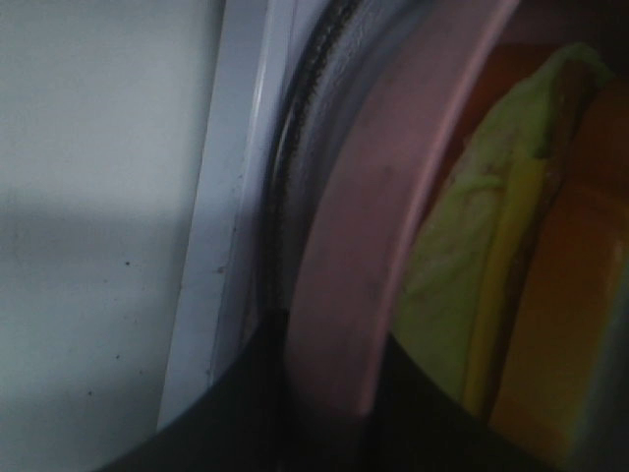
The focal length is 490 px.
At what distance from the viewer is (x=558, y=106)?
0.132 m

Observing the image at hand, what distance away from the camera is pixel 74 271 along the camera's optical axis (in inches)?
6.16

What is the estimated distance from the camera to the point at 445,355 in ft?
0.430

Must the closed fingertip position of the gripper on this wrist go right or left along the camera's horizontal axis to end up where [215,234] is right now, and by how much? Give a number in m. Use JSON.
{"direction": "left", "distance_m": 0.029}

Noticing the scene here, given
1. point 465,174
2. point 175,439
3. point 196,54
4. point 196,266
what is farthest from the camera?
point 196,54

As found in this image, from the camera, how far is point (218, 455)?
0.062m

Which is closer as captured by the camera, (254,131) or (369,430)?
(369,430)

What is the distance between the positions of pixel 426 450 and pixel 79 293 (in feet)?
0.429

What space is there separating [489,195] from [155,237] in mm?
110

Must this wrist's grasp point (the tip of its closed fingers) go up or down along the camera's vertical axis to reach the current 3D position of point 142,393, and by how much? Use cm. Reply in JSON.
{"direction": "down", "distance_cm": 3.2}

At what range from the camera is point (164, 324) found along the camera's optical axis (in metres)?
0.177

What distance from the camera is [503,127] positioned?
128 millimetres

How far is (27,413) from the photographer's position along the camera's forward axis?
15.4 cm

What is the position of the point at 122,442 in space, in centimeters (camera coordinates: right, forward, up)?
(-6.7, 17.4, -7.9)

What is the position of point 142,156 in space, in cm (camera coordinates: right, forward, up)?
(-5.7, 16.4, 2.0)

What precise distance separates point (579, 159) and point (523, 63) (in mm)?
30

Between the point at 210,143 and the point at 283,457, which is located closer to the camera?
the point at 283,457

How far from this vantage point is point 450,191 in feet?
0.416

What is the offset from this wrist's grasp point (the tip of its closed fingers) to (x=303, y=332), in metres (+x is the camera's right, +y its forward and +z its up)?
(-0.002, -0.034, 0.011)

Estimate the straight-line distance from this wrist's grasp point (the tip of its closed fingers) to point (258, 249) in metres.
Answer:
0.031

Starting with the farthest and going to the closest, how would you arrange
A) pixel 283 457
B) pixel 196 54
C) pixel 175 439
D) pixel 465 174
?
pixel 196 54
pixel 465 174
pixel 283 457
pixel 175 439

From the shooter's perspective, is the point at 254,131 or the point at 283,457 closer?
the point at 283,457

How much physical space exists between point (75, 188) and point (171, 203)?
0.101 feet

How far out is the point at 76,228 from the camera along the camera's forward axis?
15.5 cm

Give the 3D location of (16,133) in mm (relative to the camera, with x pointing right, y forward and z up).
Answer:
(-85, 142, 24)

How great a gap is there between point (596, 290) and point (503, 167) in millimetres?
37
